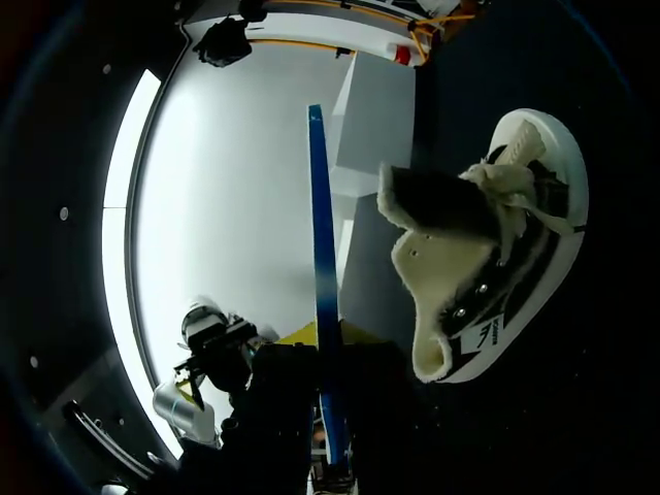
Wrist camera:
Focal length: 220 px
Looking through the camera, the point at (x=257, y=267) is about 149.0 cm away.
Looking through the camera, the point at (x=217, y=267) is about 145.7 cm away.
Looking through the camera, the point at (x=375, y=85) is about 34.3 cm away.
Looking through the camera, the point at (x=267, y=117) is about 137.8 cm away.
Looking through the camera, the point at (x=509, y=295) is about 10.2 cm away.
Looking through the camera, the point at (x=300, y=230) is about 150.3 cm away.
